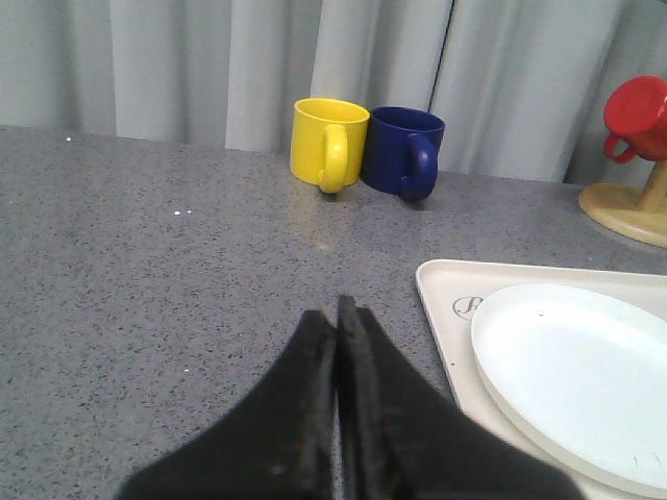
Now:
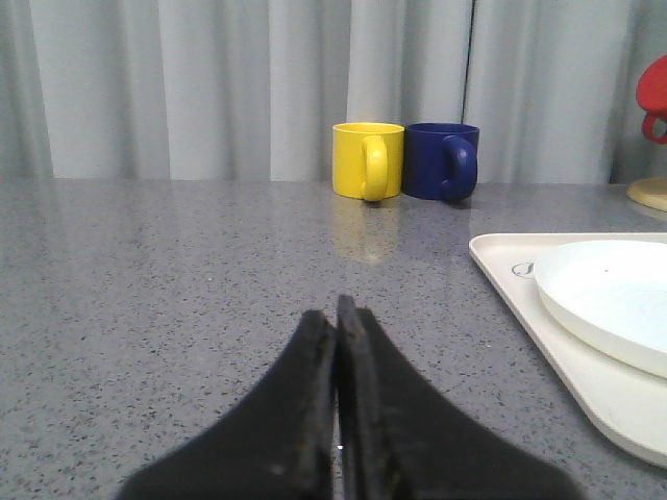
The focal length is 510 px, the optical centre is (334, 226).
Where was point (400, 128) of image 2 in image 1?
[365, 114]
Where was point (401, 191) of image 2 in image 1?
[360, 178]
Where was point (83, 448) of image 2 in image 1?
out of view
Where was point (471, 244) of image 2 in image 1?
[418, 272]
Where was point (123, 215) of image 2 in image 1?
[60, 190]
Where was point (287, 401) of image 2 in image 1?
on the gripper
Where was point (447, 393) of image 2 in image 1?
hidden
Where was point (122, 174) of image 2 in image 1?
[62, 123]
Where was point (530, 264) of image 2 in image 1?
[472, 299]
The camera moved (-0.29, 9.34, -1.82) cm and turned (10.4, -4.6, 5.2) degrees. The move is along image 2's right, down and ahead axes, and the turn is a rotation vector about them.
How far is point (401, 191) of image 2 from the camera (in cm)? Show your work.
Match in image 1: (360, 178)
Lens distortion: small
With the camera's turn undone = (360, 178) rotated by (-10.4, 4.6, -5.2) degrees = (401, 267)
Parallax in y = 267 - 191 = 76 px
Pixels from centre = 267 - 226 = 41 px
Depth = (focal length * move down - pixels from centre * move ahead) / parallax = (510 * 9.34 - 41 * (-1.82)) / 76 = (4763.4 - (-74.62)) / 76 = 4838.02 / 76 = 63.7 cm
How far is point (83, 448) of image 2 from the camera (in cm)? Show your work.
Match in image 1: out of view, so can't triangulate
Estimated depth ≈ 22.7 cm
